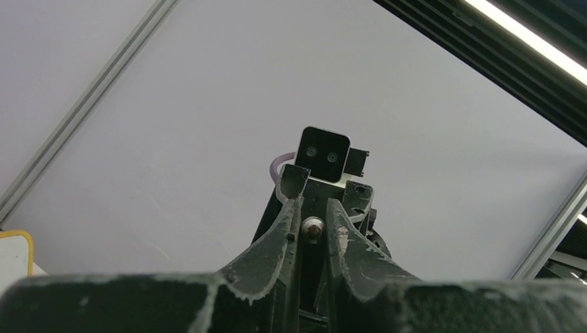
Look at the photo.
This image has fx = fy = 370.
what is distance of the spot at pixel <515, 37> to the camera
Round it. 230 centimetres.
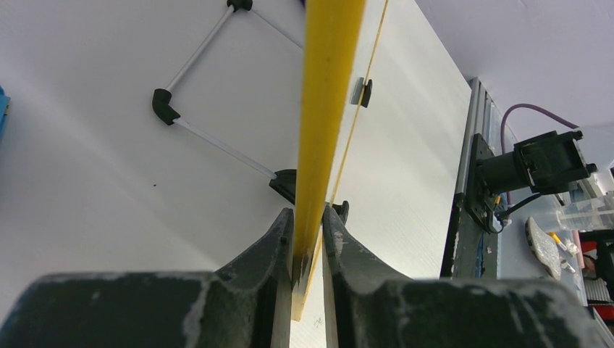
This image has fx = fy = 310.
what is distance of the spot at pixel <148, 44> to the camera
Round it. 23 centimetres.
